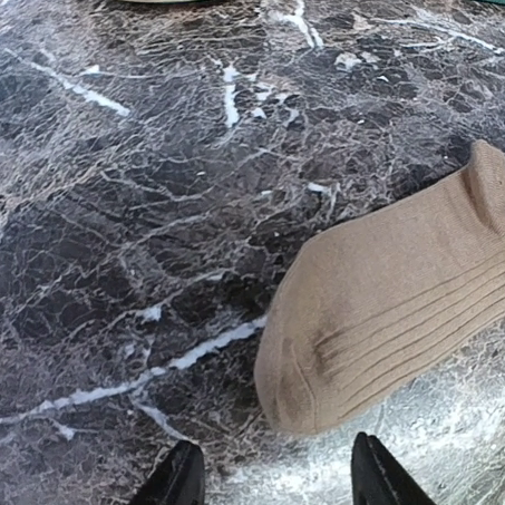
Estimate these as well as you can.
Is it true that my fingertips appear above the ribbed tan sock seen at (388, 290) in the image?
nope
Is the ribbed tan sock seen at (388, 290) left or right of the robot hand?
right
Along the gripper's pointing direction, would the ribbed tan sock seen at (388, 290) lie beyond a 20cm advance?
nope
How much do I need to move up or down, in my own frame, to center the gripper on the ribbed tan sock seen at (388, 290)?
up by 0.6cm
